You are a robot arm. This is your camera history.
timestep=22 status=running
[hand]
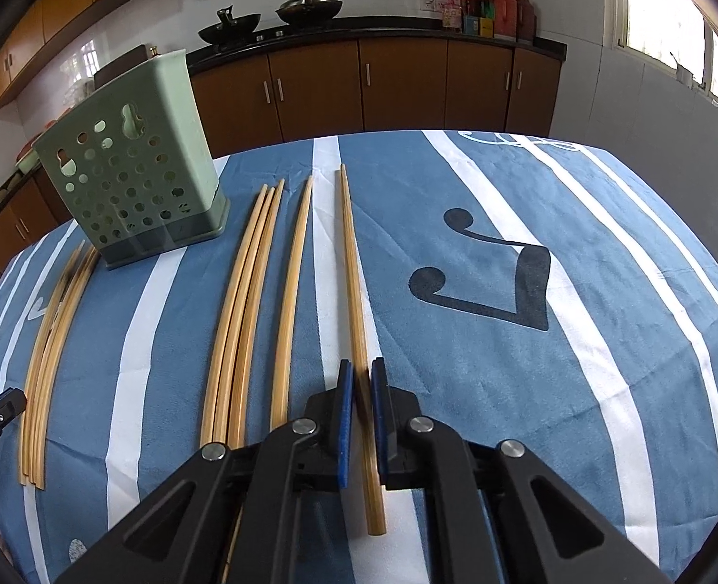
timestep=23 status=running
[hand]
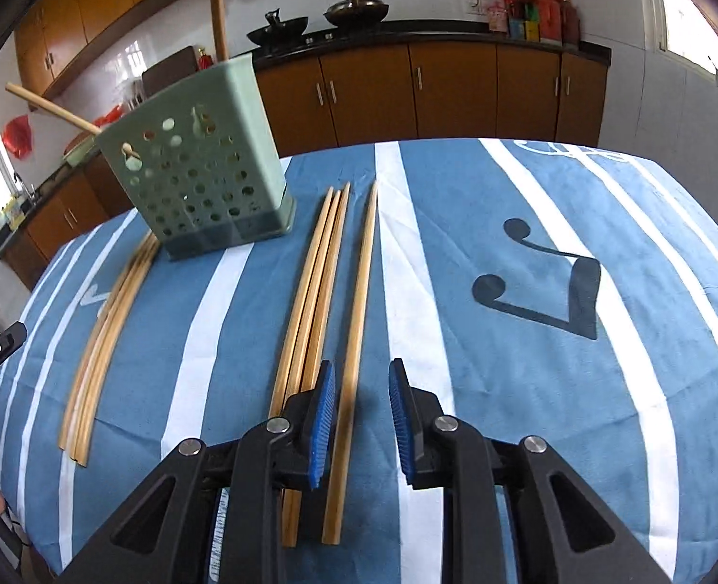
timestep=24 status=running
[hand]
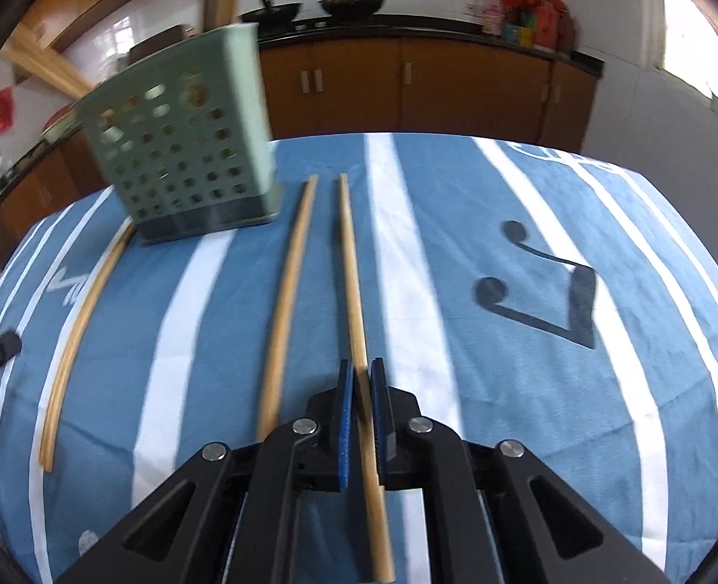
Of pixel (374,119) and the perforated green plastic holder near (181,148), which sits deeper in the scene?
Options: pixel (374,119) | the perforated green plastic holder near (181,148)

pixel (374,119)

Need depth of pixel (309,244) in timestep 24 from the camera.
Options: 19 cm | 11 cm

19 cm

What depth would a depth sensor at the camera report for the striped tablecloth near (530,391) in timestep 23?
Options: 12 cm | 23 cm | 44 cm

12 cm

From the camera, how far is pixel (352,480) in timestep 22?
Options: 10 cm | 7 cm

10 cm

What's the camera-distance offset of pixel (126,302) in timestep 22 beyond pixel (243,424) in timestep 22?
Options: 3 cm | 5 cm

5 cm

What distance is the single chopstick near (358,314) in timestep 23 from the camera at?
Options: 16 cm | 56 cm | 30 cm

16 cm

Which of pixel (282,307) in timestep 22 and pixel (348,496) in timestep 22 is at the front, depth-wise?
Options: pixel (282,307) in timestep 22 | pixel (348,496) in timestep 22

pixel (348,496) in timestep 22

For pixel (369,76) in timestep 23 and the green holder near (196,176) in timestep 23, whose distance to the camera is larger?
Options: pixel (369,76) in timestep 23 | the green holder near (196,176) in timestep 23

pixel (369,76) in timestep 23

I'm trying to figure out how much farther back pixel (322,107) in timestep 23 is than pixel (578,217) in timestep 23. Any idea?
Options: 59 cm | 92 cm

92 cm

